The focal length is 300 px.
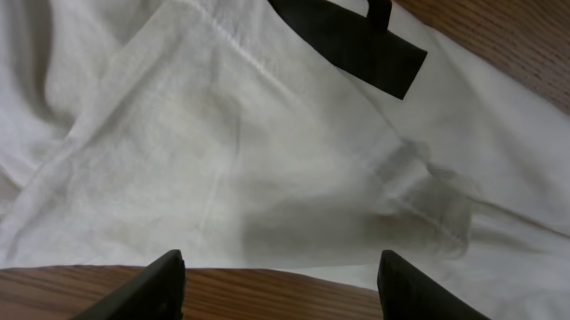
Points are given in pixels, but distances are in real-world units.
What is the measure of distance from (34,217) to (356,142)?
0.190 meters

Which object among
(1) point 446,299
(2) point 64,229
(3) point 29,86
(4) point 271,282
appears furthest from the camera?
(4) point 271,282

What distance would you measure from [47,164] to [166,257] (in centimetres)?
12.0

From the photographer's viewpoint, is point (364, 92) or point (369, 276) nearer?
point (364, 92)

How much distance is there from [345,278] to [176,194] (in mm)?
136

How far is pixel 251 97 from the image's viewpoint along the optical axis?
0.150 meters

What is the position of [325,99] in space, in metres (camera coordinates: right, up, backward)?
(0.020, 0.031, -0.153)

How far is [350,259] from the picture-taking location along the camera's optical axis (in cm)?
21.3

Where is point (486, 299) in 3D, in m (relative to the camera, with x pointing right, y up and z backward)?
(0.169, -0.117, -0.252)

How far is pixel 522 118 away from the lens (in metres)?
0.168

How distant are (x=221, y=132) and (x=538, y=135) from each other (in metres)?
0.181

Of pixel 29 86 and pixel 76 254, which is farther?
pixel 76 254

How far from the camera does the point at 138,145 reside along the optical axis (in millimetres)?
157

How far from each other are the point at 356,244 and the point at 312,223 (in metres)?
0.038

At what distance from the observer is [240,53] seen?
0.139 m

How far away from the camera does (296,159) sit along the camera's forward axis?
0.554 feet

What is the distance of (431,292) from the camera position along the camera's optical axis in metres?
0.067

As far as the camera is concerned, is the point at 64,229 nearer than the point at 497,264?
Yes

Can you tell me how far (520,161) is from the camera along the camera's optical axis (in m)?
0.182

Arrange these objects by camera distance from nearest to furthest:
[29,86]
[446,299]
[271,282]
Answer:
[446,299]
[29,86]
[271,282]

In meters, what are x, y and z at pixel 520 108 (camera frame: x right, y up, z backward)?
(0.129, 0.028, -0.165)

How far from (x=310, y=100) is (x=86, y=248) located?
0.544 ft

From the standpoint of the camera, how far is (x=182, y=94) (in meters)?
0.146
